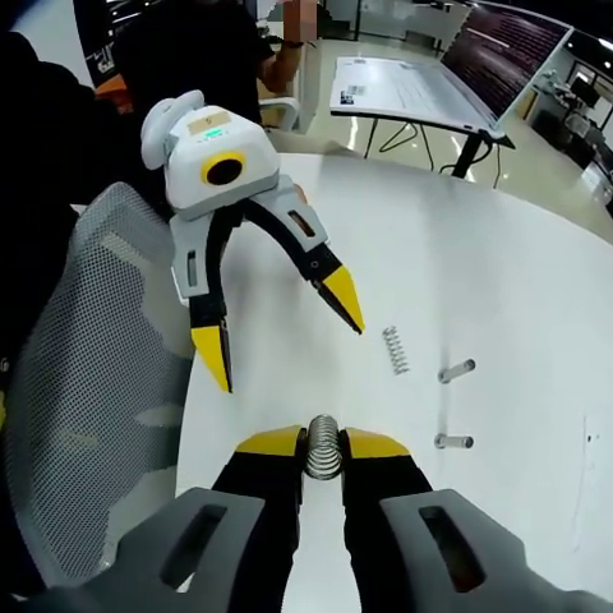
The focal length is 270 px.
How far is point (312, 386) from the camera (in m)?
0.270
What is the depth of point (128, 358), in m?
0.220
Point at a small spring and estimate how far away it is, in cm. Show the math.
Position in the image: (399, 358)
Edges: (387, 327), (403, 373)
Size in pixels = √((403 − 387)² + (373 − 327)²) = 49 px
True size ≈ 5.4 cm
Distance = focal length × true size / size in pixels = 270 × 5.4 / 49 = 29.8 cm
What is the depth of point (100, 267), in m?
0.187
